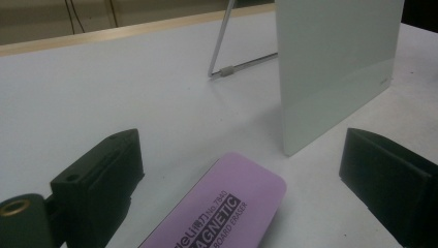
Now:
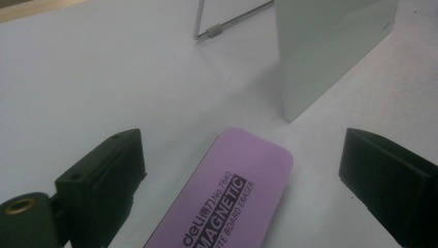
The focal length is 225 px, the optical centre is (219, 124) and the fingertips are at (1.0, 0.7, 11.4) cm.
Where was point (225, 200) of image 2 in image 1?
[218, 216]
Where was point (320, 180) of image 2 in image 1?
[314, 214]
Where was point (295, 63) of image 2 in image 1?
[294, 103]
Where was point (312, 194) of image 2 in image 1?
[305, 227]
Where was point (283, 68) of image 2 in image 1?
[283, 105]
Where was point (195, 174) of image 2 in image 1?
[193, 189]
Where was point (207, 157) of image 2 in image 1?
[206, 176]
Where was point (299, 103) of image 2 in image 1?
[297, 140]
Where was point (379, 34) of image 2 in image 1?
[377, 88]
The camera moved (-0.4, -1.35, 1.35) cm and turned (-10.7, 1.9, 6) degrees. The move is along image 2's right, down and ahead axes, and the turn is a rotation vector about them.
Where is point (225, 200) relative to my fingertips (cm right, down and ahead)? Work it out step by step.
Same point in image 1: (218, 216)
Lens distortion: small
Corrected for the turn = (218, 216) rotated by (10.7, -1.9, -6) degrees = (218, 170)
Shift in y = 170 - 200 = -30 px
Pixels from centre = 170 - 124 = 46 px
Depth = (focal length · move down - pixels from centre · move ahead) / shift = (225 · (-1.35) - 46 · 1.35) / (-30) = (-303.75 - 62.1) / (-30) = -365.85 / (-30) = 12.2 cm
Right of the camera = (x - centre x) · depth / focal length = (225 - 219) · 12.2 / 225 = 0.3 cm
Down from the camera = (y - centre y) · depth / focal length = (200 - 124) · 12.2 / 225 = 4.1 cm
Offset = (right, down, depth) - fingertips = (0.3, 4.1, 12.2) - (1.0, 0.7, 11.4) = (-0.7, 3.4, 0.8) cm
Between the fingers? no
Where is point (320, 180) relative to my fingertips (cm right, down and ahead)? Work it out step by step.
Same point in image 1: (314, 214)
Lens distortion: small
Corrected for the turn = (314, 214) rotated by (10.7, -1.9, -6) degrees = (307, 158)
Shift in y = 158 - 180 = -22 px
Pixels from centre = 158 - 124 = 34 px
Depth = (focal length · move down - pixels from centre · move ahead) / shift = (225 · (-1.35) - 34 · 1.35) / (-22) = (-303.75 - 45.9) / (-22) = -349.65 / (-22) = 15.9 cm
Right of the camera = (x - centre x) · depth / focal length = (320 - 219) · 15.9 / 225 = 7.1 cm
Down from the camera = (y - centre y) · depth / focal length = (180 - 124) · 15.9 / 225 = 4.0 cm
Offset = (right, down, depth) - fingertips = (7.1, 4.0, 15.9) - (1.0, 0.7, 11.4) = (6.1, 3.3, 4.5) cm
Between the fingers? no
